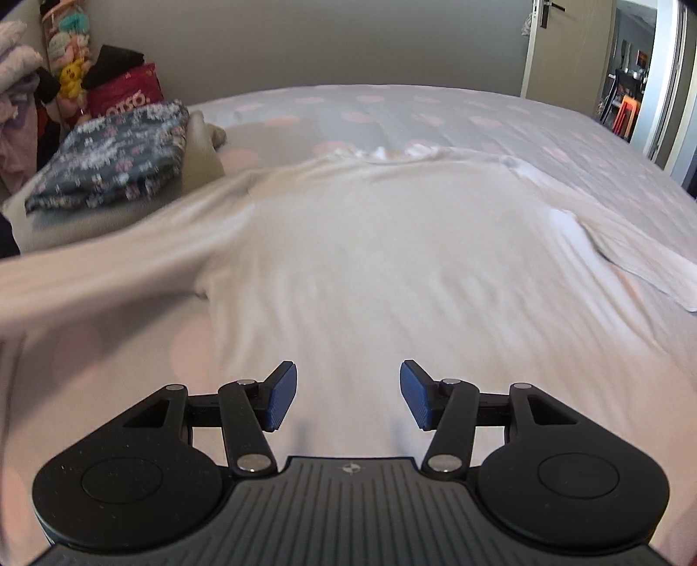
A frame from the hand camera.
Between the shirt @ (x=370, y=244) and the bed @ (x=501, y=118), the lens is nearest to the shirt.
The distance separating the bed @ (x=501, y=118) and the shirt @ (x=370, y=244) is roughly 62.5 cm.
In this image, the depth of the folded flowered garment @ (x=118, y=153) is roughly 31.4 cm.
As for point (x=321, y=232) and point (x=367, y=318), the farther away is point (x=321, y=232).
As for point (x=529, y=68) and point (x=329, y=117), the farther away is point (x=529, y=68).
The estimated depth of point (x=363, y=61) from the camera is 133.3 cm.
